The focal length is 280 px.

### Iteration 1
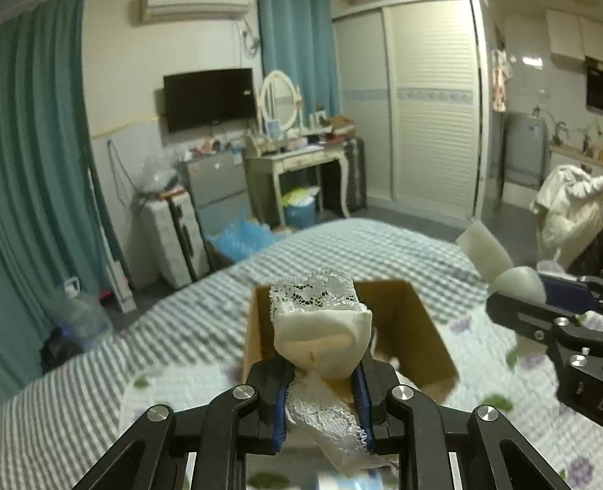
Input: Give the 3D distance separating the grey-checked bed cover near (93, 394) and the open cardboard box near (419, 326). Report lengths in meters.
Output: ~0.50m

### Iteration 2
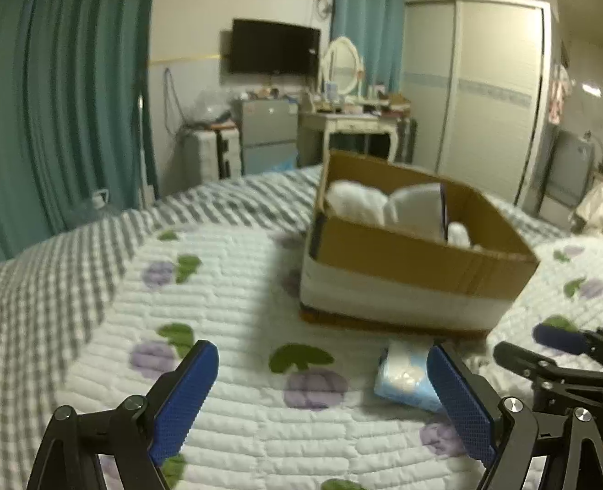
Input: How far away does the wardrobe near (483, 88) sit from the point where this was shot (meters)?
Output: ~1.70m
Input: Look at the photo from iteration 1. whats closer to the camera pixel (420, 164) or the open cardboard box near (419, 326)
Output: the open cardboard box near (419, 326)
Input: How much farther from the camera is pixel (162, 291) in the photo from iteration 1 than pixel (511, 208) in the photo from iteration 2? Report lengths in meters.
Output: 1.34m
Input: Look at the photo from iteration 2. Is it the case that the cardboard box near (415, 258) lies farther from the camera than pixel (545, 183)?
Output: nope
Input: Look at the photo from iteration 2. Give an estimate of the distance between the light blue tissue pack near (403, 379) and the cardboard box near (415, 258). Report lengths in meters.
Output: ~0.09m
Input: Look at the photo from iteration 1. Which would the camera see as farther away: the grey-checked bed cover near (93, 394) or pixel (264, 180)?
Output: pixel (264, 180)
